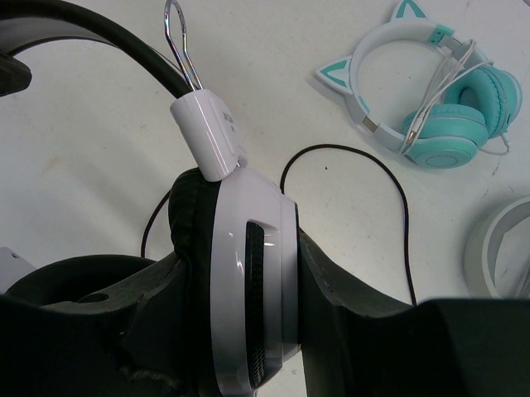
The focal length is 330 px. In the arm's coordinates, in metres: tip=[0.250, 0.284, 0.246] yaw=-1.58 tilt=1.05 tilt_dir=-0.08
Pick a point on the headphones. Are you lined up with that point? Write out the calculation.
Headphones: pixel (442, 136)
Where the gripper would land if lowered straight down: (251, 239)
Gap right in the picture ≈ 0.215 m
Gap up in the picture ≈ 0.119 m
Picture right, in the arm's axes = (cos(yaw), sin(yaw)) = (cos(-1.58), sin(-1.58)) = (-0.009, -1.000)
Picture up, in the arm's axes = (-sin(yaw), cos(yaw)) = (1.000, -0.009)
Move = gap right × picture right + gap up × picture up = 0.215 × (-0.009, -1.000) + 0.119 × (1.000, -0.009) = (0.117, -0.216) m
Target = tip + move = (0.250, 0.284) + (0.117, -0.216) = (0.367, 0.068) m
Distance to move = √(0.117² + (-0.216)²) = 0.246 m
Lined up (within 0.02 m)? 0.246 ≥ 0.02, so no
